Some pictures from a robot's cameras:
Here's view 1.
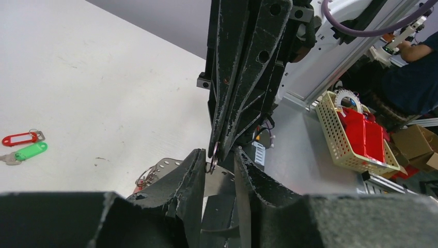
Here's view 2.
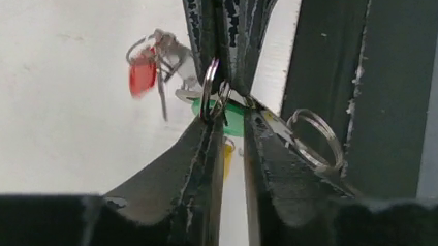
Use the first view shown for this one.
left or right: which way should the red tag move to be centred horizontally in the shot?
Right
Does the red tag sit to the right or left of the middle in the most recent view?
Left
